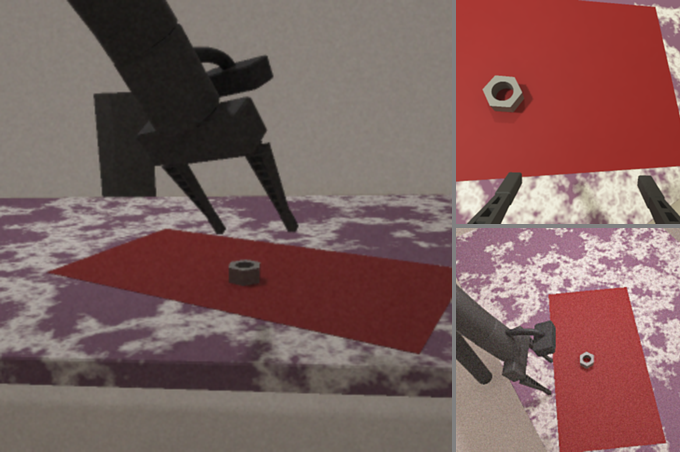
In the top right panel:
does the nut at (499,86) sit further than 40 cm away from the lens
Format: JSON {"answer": false}
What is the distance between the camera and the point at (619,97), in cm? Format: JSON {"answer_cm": 26.1}
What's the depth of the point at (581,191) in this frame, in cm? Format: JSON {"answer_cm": 22.1}
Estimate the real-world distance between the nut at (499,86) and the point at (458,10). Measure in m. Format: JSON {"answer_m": 0.138}
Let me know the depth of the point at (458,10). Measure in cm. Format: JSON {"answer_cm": 27.6}
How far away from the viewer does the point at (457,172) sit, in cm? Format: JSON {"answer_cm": 21.4}
